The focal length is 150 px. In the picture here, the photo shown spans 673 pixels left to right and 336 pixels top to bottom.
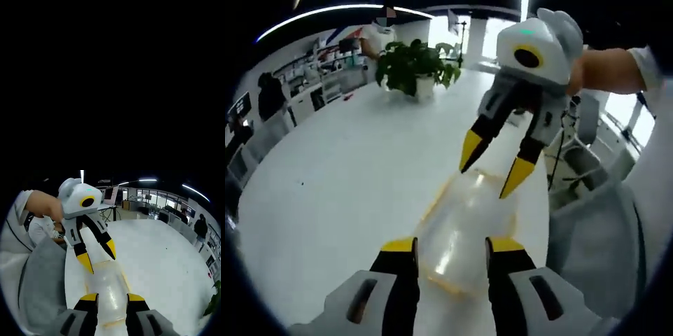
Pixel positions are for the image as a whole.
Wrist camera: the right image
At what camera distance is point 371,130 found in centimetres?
42.2

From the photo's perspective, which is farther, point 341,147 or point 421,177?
point 341,147

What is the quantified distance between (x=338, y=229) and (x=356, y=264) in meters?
0.078

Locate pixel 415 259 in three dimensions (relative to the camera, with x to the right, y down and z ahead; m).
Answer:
(-0.024, 0.059, 0.081)

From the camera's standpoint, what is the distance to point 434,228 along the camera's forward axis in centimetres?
23.4

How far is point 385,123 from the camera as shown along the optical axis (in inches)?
17.86

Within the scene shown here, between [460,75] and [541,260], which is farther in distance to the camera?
[460,75]

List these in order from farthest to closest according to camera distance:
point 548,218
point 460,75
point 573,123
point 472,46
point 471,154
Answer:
point 472,46 > point 573,123 > point 460,75 > point 548,218 > point 471,154

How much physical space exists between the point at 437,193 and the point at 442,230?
7.7 cm

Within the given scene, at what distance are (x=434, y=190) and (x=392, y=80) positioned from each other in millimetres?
537

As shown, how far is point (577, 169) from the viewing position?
2.770ft

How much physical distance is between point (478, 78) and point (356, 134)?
44.41 inches

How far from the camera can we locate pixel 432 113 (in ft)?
1.703

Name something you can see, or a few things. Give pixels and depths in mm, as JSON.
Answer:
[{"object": "potted plant", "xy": [412, 67], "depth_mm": 454}, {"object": "white table", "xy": [344, 175], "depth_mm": 287}]

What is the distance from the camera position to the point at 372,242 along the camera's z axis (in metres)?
0.200

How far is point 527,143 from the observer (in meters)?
0.132

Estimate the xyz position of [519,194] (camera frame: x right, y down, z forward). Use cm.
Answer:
(14.5, 5.7, 29.9)

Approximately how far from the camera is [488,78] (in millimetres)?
1199
